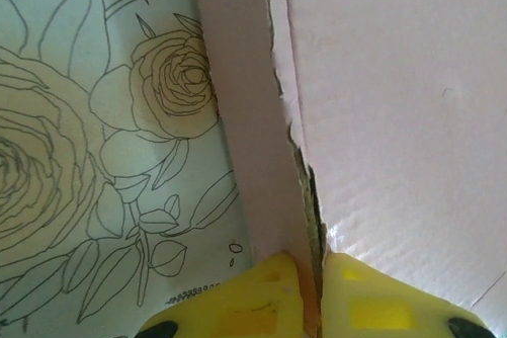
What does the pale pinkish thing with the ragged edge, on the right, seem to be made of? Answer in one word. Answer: Cardboard
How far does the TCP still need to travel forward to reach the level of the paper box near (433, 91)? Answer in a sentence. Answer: That'd be 40 mm.
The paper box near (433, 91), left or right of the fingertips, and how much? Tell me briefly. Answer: Probably 36 mm right.
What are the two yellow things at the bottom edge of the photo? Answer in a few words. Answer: The gripper's fingers
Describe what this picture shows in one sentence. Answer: A gripper's two yellow fingers are at the torn edge of a pale cardboard piece or box, beside a surface printed with line drawings of roses and leaves.
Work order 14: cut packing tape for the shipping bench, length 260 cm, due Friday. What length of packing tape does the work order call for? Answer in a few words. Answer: 260 cm
